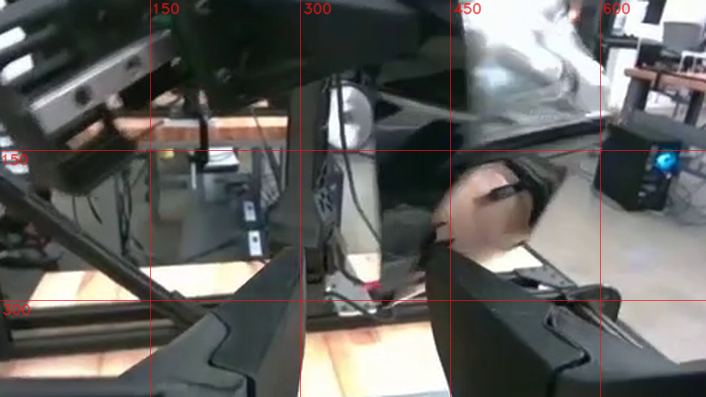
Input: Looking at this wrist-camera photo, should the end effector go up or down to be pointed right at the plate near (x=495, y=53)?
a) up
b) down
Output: a
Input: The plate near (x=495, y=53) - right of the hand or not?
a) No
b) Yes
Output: b
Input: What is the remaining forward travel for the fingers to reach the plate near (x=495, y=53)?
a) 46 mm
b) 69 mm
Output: a
